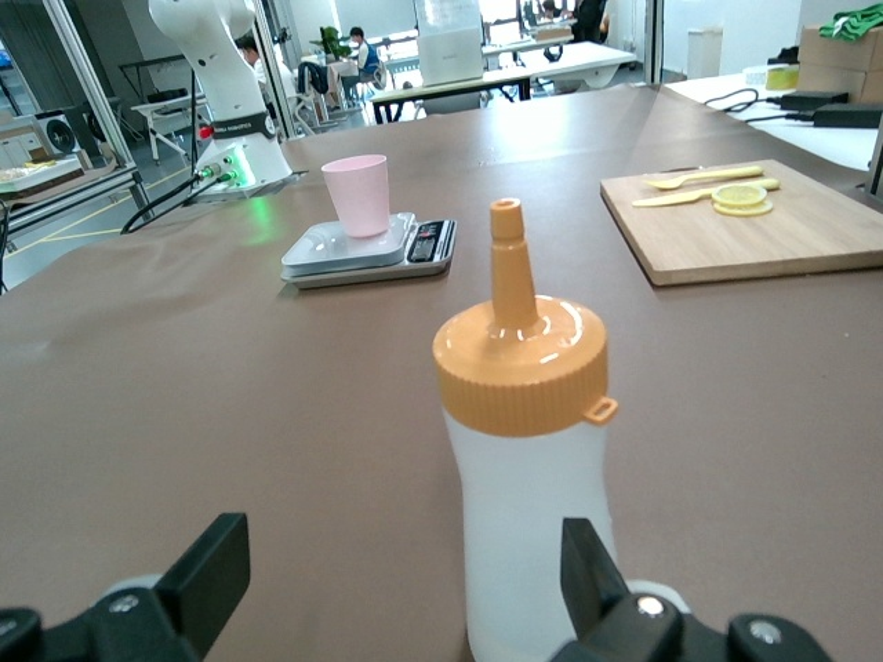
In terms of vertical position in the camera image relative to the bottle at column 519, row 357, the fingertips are further down.
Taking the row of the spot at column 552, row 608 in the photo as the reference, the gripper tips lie above it.
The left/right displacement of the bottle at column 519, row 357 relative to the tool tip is 31 mm right.
